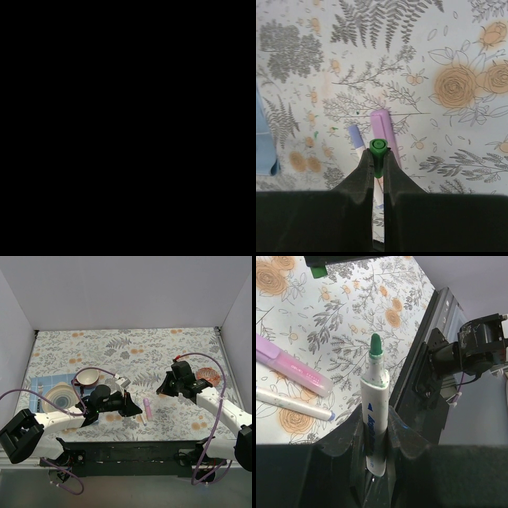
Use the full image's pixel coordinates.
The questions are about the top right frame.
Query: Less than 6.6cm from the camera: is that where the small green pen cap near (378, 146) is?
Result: no
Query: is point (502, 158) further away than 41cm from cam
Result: no
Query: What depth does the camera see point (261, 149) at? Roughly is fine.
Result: 40cm
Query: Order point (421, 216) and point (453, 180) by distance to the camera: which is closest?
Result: point (421, 216)
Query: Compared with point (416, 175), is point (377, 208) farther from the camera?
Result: no
